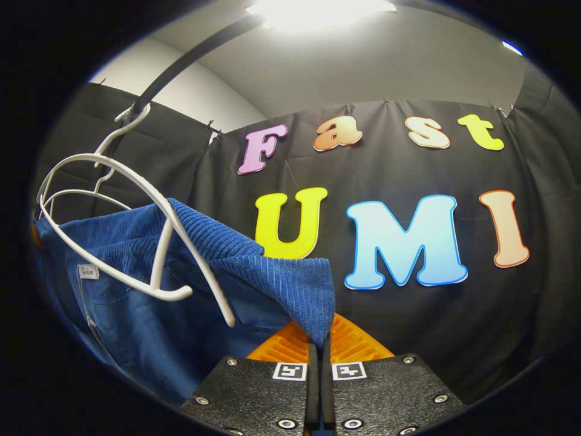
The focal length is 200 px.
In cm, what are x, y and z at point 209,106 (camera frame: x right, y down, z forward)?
(-92.2, -132.9, 160.7)

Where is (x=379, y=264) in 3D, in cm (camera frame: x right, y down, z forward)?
(24.3, 14.6, 48.1)

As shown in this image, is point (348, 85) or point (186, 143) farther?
point (348, 85)

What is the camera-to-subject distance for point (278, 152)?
947mm

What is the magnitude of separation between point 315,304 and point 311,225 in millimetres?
579

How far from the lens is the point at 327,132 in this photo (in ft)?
2.754

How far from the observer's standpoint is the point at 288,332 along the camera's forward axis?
0.102 m

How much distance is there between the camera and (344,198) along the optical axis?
654 millimetres

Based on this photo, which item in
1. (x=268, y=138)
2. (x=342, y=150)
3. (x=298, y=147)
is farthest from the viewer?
(x=268, y=138)

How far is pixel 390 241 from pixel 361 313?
0.805 feet

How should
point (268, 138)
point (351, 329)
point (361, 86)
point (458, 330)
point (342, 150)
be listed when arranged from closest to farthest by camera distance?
point (351, 329) → point (458, 330) → point (342, 150) → point (268, 138) → point (361, 86)

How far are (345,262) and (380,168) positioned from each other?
40.0 cm

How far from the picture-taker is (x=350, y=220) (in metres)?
0.601

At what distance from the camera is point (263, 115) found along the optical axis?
8.517 ft

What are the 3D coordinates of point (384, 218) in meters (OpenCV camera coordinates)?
(0.275, 0.000, 0.527)

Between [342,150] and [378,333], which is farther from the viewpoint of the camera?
[342,150]

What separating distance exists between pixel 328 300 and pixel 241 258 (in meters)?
0.063

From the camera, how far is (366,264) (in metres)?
0.500

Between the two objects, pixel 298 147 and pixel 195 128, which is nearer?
pixel 298 147

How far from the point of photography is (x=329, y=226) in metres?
0.644

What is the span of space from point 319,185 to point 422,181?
0.387m

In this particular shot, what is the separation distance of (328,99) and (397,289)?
2.774m

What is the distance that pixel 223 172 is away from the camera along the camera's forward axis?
1062 millimetres
